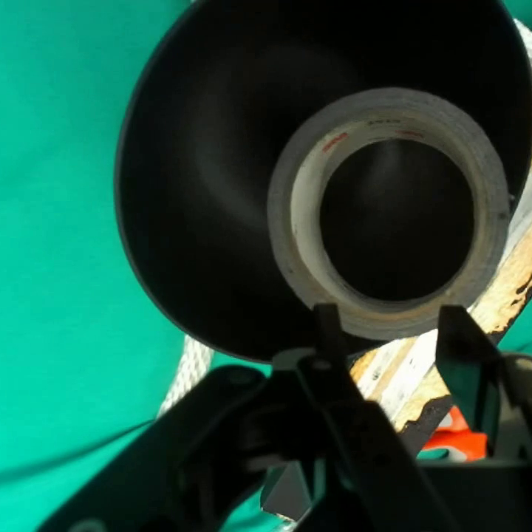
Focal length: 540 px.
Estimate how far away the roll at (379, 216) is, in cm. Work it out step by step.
Actual size ≈ 8.9 cm
Opposite edges: (285, 279), (491, 144)
Apparent size = √((491 - 285)² + (279 - 144)²) = 246 px
Depth = focal length · actual size / apparent size = 540 · 8.9 / 246 = 19.5 cm
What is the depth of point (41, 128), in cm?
26.2
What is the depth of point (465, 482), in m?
0.087
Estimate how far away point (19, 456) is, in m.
0.341
